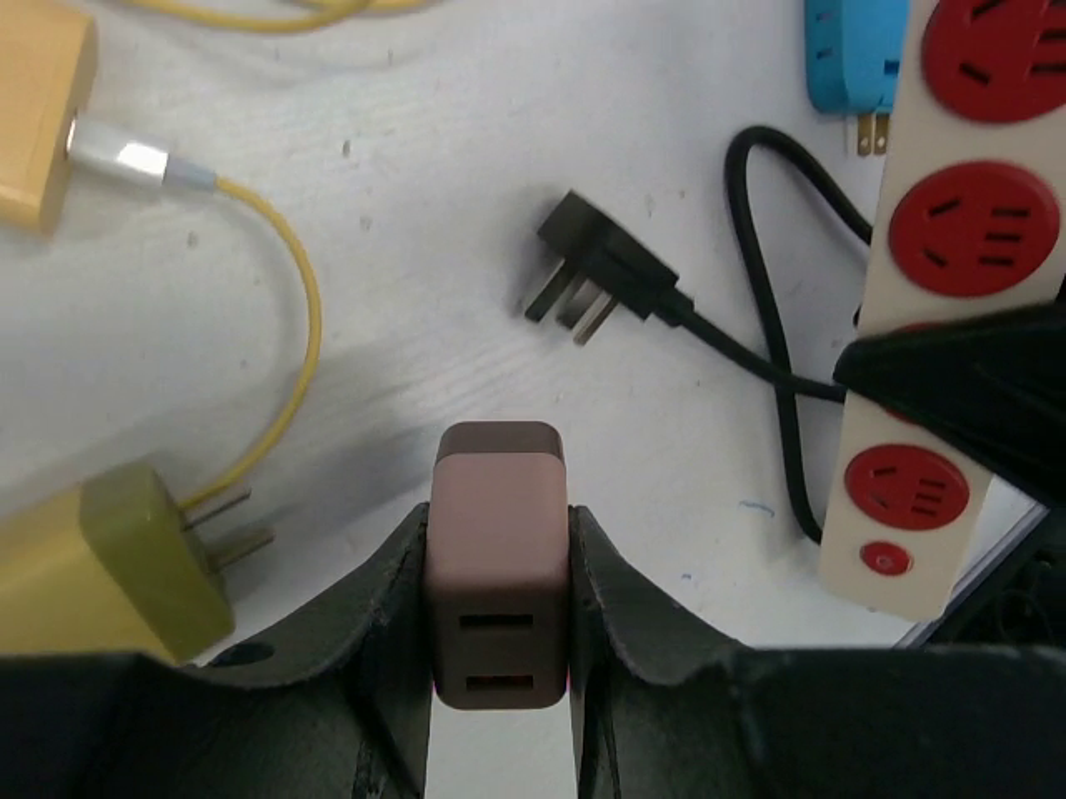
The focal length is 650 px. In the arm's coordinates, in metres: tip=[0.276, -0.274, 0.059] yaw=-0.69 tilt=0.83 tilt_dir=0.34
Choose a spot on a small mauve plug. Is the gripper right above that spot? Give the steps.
Small mauve plug: at (495, 616)
Where the gripper would land: (429, 465)
Gap right in the picture ≈ -0.018 m, ignoring height (the point only appears right of the landing spot because of the viewpoint)
Gap up in the picture ≈ -0.007 m
Picture right, in the arm's axes = (cos(yaw), sin(yaw)) = (cos(-0.69), sin(-0.69)) = (0.771, -0.637)
Picture up, in the arm's axes = (-sin(yaw), cos(yaw)) = (0.637, 0.771)
Move = gap right × picture right + gap up × picture up = -0.018 × (0.771, -0.637) + (-0.007) × (0.637, 0.771) = (-0.018, 0.006) m
New position = tip + move = (0.276, -0.274) + (-0.018, 0.006) = (0.258, -0.268) m
Distance to move = √((-0.018)² + 0.006²) = 0.019 m
Lined up (within 0.02 m)? 0.019 < 0.02, so yes
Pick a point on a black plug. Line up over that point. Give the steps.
Black plug: at (598, 283)
Where the gripper would land: (429, 465)
Gap right in the picture ≈ 0.038 m
Gap up in the picture ≈ 0.052 m
Picture right, in the arm's axes = (cos(yaw), sin(yaw)) = (cos(-0.69), sin(-0.69)) = (0.771, -0.637)
Picture up, in the arm's axes = (-sin(yaw), cos(yaw)) = (0.637, 0.771)
Move = gap right × picture right + gap up × picture up = 0.038 × (0.771, -0.637) + 0.052 × (0.637, 0.771) = (0.062, 0.016) m
New position = tip + move = (0.276, -0.274) + (0.062, 0.016) = (0.338, -0.258) m
Distance to move = √(0.062² + 0.016²) = 0.064 m
Lined up already (within 0.02 m)? 0.064 ≥ 0.02, so no
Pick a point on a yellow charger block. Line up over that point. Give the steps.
Yellow charger block: at (39, 110)
Where the gripper would land: (429, 465)
Gap right in the picture ≈ -0.081 m
Gap up in the picture ≈ 0.080 m
Picture right, in the arm's axes = (cos(yaw), sin(yaw)) = (cos(-0.69), sin(-0.69)) = (0.771, -0.637)
Picture up, in the arm's axes = (-sin(yaw), cos(yaw)) = (0.637, 0.771)
Move = gap right × picture right + gap up × picture up = -0.081 × (0.771, -0.637) + 0.080 × (0.637, 0.771) = (-0.011, 0.113) m
New position = tip + move = (0.276, -0.274) + (-0.011, 0.113) = (0.265, -0.161) m
Distance to move = √((-0.011)² + 0.113²) = 0.114 m
Lined up already (within 0.02 m)? 0.114 ≥ 0.02, so no
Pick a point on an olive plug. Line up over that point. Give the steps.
Olive plug: at (92, 573)
Where the gripper would land: (429, 465)
Gap right in the picture ≈ -0.080 m
Gap up in the picture ≈ -0.005 m
Picture right, in the arm's axes = (cos(yaw), sin(yaw)) = (cos(-0.69), sin(-0.69)) = (0.771, -0.637)
Picture up, in the arm's axes = (-sin(yaw), cos(yaw)) = (0.637, 0.771)
Move = gap right × picture right + gap up × picture up = -0.080 × (0.771, -0.637) + (-0.005) × (0.637, 0.771) = (-0.065, 0.047) m
New position = tip + move = (0.276, -0.274) + (-0.065, 0.047) = (0.211, -0.227) m
Distance to move = √((-0.065)² + 0.047²) = 0.080 m
Lined up already (within 0.02 m)? 0.080 ≥ 0.02, so no
